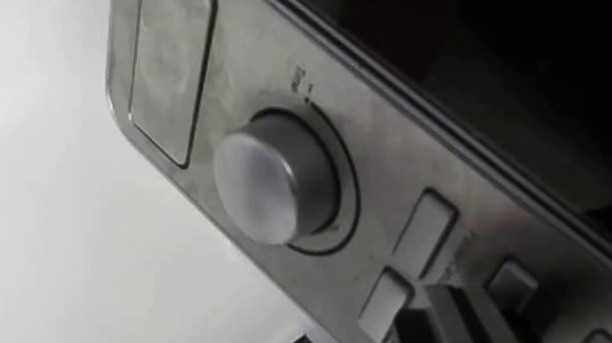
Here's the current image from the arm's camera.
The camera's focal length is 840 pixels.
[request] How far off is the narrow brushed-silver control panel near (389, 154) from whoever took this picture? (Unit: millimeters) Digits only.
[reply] 182
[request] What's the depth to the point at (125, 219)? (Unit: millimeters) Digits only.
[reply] 348
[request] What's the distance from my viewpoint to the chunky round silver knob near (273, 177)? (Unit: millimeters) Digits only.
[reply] 198
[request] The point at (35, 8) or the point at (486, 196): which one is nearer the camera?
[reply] point at (486, 196)
